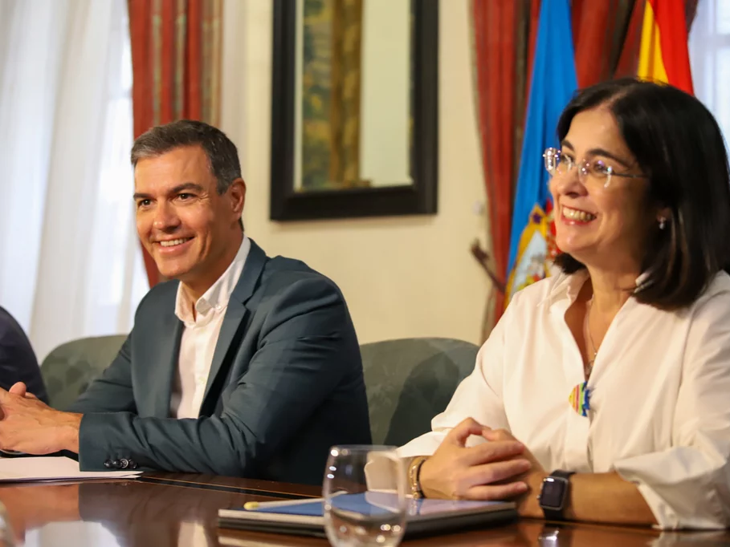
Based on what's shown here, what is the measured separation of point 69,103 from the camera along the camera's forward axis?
4.94 meters

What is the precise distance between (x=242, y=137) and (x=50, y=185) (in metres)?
1.17

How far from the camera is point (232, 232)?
99.8 inches

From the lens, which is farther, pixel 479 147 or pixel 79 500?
pixel 479 147

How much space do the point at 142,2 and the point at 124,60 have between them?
337 millimetres

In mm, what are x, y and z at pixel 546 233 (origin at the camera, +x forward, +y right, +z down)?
(3312, 624, -137)

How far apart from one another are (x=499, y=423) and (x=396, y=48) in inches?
95.5

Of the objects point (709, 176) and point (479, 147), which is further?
point (479, 147)

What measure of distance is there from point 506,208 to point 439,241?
390 millimetres

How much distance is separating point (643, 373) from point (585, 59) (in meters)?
1.91

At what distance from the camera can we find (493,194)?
11.9 feet

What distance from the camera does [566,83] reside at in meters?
3.31

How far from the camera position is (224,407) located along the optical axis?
209cm

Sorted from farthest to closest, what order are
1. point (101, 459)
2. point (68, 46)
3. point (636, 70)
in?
point (68, 46), point (636, 70), point (101, 459)

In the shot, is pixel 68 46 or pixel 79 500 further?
pixel 68 46

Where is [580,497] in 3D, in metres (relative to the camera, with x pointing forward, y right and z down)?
(1.46, 0.33, 0.34)

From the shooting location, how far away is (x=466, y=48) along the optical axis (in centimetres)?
381

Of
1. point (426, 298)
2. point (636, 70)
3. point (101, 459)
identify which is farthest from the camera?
point (426, 298)

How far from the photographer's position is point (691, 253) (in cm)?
167

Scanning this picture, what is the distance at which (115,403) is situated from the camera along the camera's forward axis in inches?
103

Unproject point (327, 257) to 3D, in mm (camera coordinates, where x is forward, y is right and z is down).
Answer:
(4212, -165, -72)

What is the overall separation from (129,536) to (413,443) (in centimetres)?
74

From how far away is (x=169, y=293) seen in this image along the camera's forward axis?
264 centimetres
